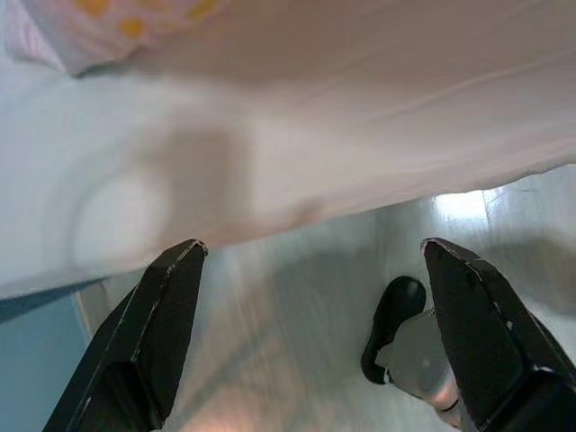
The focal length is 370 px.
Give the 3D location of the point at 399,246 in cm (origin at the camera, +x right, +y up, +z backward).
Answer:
(18.8, -5.6, -63.6)

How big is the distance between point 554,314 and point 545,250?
0.344ft

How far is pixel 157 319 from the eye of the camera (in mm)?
75

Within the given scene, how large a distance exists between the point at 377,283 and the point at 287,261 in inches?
6.51

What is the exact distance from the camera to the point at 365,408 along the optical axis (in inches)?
26.31

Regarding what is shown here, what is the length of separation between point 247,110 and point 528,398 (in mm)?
226

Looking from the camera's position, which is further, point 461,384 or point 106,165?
point 106,165

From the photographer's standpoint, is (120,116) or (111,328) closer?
(111,328)

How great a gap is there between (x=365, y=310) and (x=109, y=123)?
52.4cm

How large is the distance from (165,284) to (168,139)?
210 millimetres

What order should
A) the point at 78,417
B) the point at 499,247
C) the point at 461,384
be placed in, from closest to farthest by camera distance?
the point at 78,417 < the point at 461,384 < the point at 499,247

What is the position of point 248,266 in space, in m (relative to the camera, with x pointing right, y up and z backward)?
(-0.079, -0.099, -0.687)

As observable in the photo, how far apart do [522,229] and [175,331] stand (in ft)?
2.154

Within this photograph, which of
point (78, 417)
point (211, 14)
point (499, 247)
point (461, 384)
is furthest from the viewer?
point (499, 247)

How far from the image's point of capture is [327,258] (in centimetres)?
66.1

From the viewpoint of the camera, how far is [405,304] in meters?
0.614

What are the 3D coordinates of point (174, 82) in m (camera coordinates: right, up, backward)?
(-0.085, 0.095, -0.264)

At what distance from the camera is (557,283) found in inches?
23.13

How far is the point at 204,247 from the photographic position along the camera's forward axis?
0.398 ft

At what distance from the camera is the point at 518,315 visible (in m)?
0.073

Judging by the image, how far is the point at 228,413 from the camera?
0.721 metres

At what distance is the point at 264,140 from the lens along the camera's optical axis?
0.831 ft

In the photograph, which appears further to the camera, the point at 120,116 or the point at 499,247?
the point at 499,247
